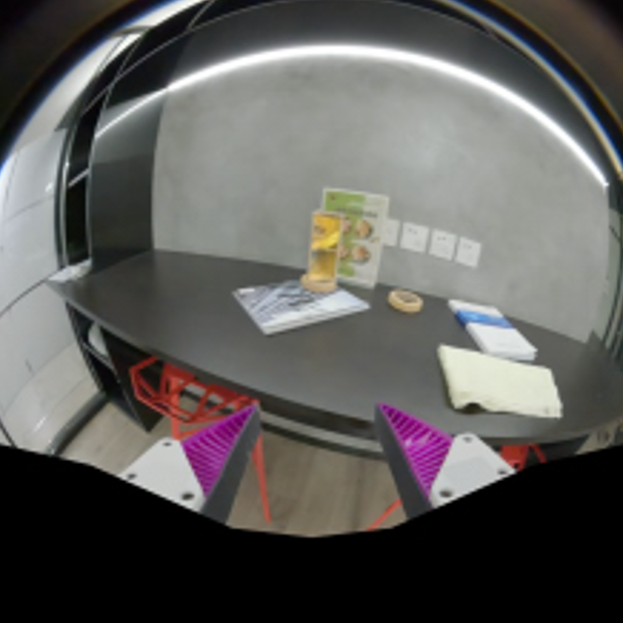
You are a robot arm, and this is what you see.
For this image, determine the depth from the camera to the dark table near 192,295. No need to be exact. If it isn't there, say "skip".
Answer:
That's 0.65 m.
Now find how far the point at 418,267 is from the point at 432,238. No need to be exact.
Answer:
Approximately 0.11 m.
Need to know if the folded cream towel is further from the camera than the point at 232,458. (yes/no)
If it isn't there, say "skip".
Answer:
yes
